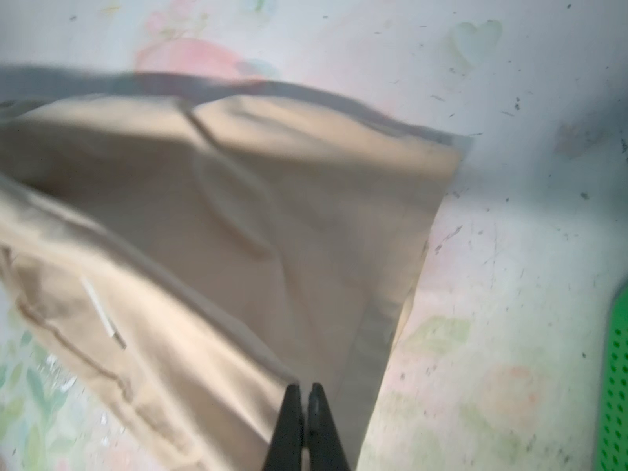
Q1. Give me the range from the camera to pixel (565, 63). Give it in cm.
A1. 20.7

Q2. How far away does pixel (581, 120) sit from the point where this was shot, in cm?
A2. 20.3

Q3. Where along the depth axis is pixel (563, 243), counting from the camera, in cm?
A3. 20.1

